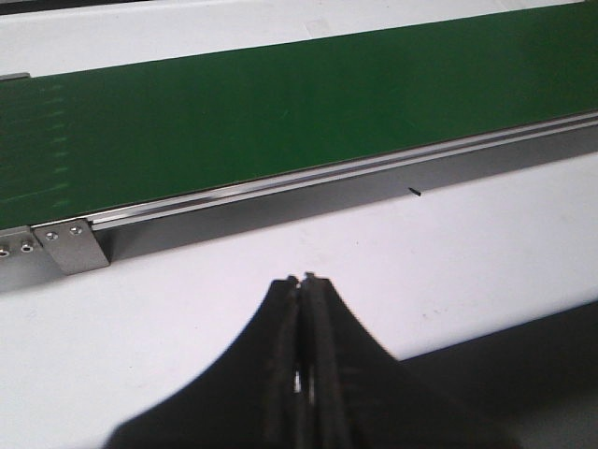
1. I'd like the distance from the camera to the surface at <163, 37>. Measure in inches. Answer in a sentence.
The depth is 21.1 inches.
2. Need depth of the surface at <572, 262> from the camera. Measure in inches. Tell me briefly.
16.0 inches.
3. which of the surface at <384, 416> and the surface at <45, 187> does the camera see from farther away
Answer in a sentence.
It's the surface at <45, 187>.
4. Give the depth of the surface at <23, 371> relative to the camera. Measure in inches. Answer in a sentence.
That's 12.7 inches.
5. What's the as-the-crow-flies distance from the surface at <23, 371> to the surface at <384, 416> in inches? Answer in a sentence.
The distance is about 13.5 inches.
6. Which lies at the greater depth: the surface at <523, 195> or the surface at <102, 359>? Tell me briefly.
the surface at <523, 195>
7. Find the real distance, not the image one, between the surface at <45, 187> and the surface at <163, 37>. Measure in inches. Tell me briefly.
10.9 inches
